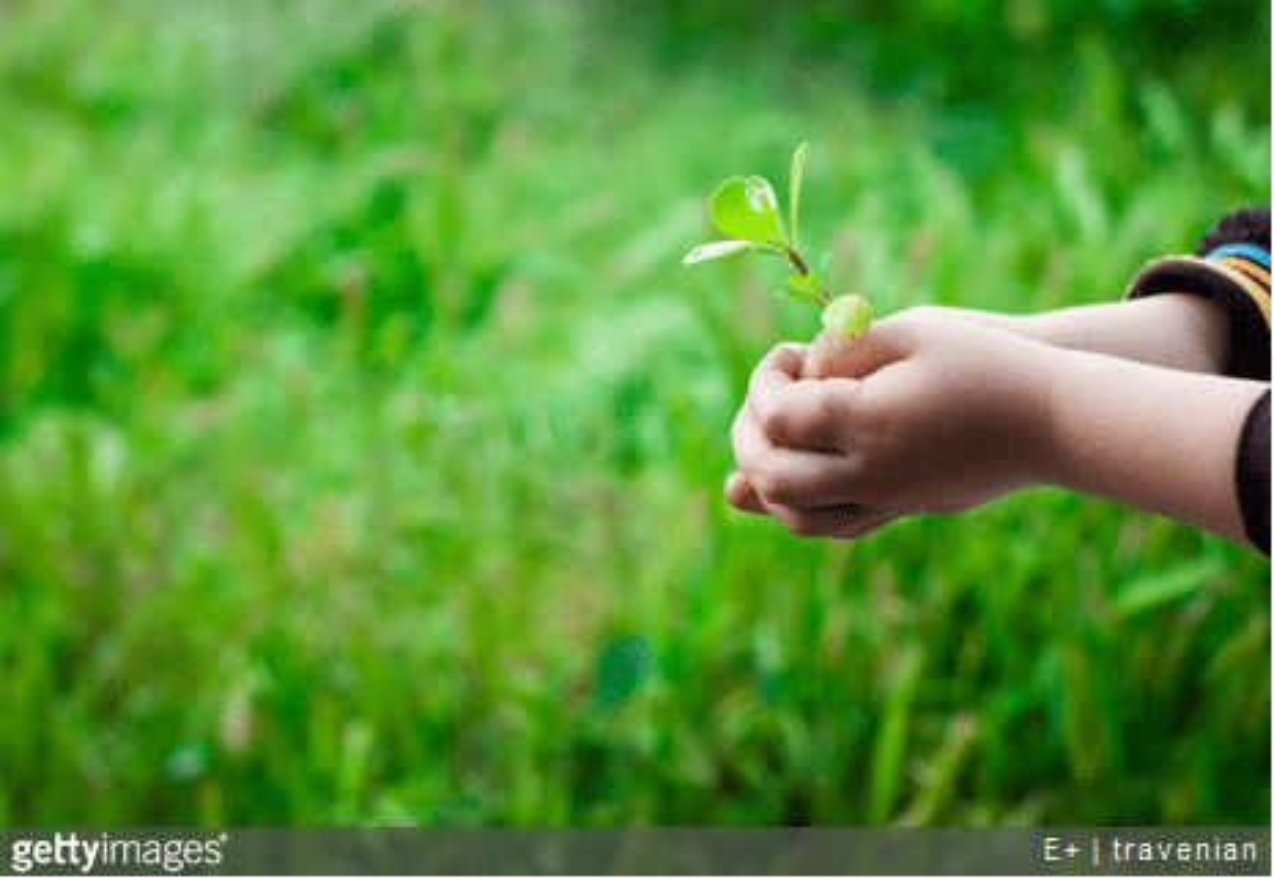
From the lens, the small sprout at pixel (768, 236) is about 52.8 cm away.
